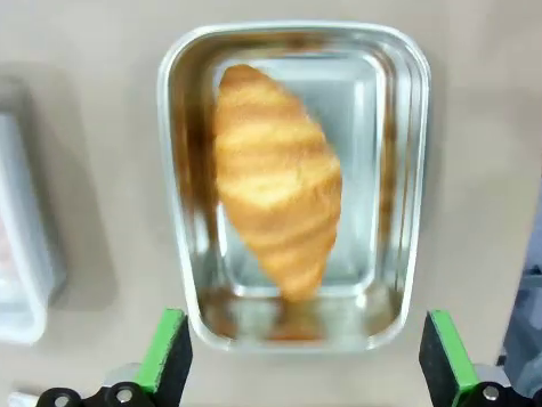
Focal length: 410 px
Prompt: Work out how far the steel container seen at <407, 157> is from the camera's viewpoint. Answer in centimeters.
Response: I'd estimate 20.9 centimeters.

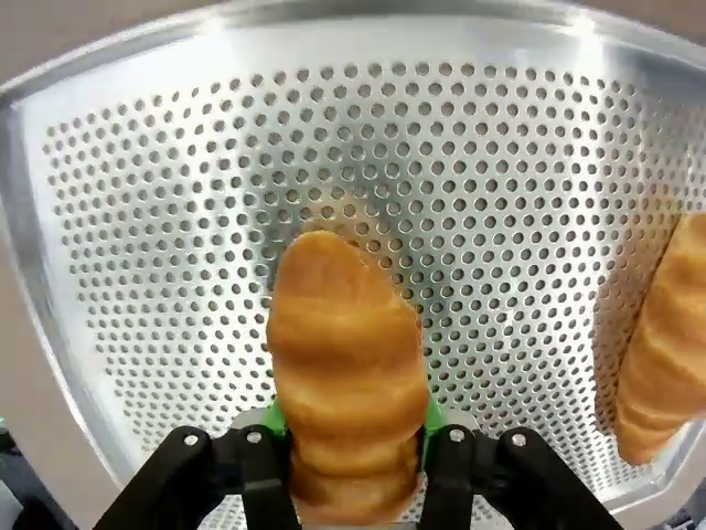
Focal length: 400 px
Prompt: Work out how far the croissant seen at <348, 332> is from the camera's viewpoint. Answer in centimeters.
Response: I'd estimate 10.3 centimeters.

